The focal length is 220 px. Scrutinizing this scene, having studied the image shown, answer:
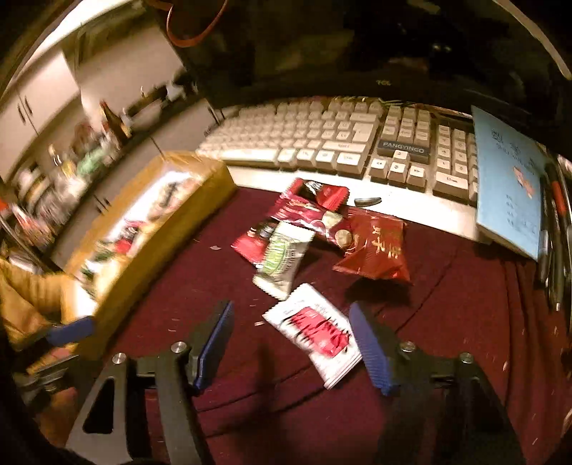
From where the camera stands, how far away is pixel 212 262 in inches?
8.05

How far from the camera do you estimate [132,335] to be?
178 millimetres

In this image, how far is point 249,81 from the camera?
301mm

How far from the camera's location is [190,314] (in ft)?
0.580

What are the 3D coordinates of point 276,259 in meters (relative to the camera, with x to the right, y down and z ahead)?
(-0.011, 0.011, 0.166)

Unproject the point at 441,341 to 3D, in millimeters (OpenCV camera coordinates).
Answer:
(98, 63, 110)

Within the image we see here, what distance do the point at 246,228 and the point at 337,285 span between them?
10.9cm

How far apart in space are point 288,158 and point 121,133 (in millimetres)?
1006

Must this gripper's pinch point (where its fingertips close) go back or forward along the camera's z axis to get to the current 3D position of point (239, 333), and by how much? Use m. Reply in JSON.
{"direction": "forward", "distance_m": 0.026}

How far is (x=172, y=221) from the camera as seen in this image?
0.210 metres

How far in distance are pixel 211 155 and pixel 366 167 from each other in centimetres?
23.3

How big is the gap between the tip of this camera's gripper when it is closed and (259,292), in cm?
5.0

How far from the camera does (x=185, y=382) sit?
5.6cm

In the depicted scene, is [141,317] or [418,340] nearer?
[418,340]

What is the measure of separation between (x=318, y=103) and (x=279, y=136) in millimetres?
82

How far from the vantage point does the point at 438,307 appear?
124mm

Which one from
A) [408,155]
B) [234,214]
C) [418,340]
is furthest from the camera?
[234,214]

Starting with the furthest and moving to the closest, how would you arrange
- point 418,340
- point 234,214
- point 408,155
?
1. point 234,214
2. point 408,155
3. point 418,340

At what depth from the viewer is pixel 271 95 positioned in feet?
1.027

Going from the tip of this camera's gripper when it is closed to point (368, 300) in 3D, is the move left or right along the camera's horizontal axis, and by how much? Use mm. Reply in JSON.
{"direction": "right", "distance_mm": 52}

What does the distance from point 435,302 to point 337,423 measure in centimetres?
10.3

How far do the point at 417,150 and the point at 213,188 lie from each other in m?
0.227

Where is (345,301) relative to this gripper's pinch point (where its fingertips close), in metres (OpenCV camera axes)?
(0.036, 0.003, 0.019)

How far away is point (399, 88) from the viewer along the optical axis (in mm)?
206

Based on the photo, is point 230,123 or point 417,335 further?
point 230,123

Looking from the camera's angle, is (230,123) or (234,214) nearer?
(234,214)

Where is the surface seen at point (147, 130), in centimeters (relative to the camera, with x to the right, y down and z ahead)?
(-69.5, -55.5, 79.0)
